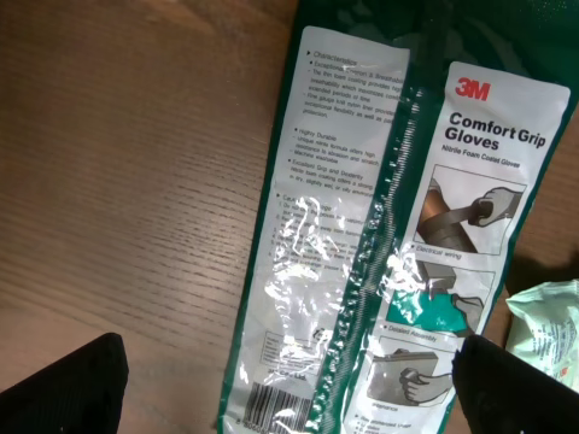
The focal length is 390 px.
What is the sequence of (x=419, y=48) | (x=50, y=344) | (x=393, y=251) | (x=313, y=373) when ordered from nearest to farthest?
1. (x=419, y=48)
2. (x=393, y=251)
3. (x=313, y=373)
4. (x=50, y=344)

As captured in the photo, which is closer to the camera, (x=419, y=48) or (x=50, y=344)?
(x=419, y=48)

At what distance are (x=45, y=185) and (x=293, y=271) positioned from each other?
144mm

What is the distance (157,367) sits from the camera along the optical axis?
9.54 inches

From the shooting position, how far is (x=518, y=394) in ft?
0.225

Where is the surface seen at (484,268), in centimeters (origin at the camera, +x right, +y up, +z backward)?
(9.9, -2.6, -19.9)

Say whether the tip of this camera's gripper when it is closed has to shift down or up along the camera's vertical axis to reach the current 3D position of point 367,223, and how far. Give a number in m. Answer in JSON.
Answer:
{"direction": "up", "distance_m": 0.031}

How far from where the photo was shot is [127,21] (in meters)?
0.188

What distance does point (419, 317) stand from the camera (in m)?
0.205

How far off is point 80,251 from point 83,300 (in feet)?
0.104

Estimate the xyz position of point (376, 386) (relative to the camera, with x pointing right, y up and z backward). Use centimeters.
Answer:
(4.8, -9.4, -21.7)

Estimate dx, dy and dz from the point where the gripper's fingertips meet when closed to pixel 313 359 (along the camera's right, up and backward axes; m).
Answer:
(0.014, -0.045, -0.122)

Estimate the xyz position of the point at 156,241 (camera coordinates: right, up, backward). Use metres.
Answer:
(-0.075, -0.014, -0.219)

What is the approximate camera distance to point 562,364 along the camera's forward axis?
20.4cm

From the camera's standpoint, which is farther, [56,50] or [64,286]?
[64,286]

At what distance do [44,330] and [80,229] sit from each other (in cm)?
7.4

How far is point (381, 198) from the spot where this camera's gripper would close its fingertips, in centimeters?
11.4

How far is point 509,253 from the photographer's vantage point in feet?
0.658

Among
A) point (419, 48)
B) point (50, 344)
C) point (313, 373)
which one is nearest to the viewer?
point (419, 48)

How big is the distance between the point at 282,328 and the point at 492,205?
0.125 metres

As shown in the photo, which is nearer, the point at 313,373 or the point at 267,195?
the point at 267,195

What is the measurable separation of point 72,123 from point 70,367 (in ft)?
0.542

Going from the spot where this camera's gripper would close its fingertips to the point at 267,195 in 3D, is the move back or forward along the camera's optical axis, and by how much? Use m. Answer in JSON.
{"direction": "forward", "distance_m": 0.103}

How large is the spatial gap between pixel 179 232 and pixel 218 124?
0.207 feet

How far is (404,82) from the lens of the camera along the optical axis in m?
0.179

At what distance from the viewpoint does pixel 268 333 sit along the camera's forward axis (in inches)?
8.52

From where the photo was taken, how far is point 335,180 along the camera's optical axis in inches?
7.52
